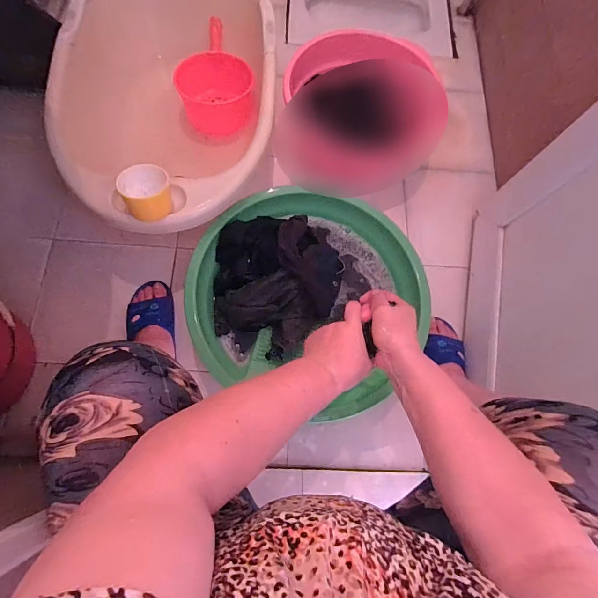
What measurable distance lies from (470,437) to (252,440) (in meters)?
0.23

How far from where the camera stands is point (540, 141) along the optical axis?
0.92m

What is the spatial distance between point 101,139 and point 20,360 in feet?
1.59

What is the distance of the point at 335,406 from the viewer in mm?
645

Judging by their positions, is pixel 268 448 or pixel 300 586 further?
pixel 268 448

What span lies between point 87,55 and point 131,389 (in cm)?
84.2

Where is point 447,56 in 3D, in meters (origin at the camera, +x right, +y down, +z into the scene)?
(0.503, -0.832, 1.242)

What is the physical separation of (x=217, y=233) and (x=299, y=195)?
7.95 inches

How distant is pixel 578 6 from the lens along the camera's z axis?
2.815ft

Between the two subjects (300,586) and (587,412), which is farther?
(587,412)

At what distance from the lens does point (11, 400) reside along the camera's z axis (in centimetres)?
62.8

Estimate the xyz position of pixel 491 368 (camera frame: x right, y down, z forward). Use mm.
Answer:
(394, 144, 751)

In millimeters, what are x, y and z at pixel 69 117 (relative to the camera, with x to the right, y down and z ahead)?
(-471, -370, 689)

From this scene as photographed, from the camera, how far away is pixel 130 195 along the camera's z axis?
24.54 inches

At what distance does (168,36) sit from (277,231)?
0.63 m

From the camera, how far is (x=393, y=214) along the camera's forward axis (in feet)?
3.17

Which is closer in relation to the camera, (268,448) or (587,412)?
(268,448)

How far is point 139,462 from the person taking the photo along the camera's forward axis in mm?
255

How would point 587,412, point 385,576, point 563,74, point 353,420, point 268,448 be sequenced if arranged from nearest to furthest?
point 385,576, point 268,448, point 587,412, point 353,420, point 563,74

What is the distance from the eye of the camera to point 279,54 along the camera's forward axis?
3.608ft

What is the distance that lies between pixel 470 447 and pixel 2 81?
51.01 inches

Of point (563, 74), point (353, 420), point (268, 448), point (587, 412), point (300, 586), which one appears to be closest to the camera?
point (300, 586)

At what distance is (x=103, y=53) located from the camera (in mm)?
790
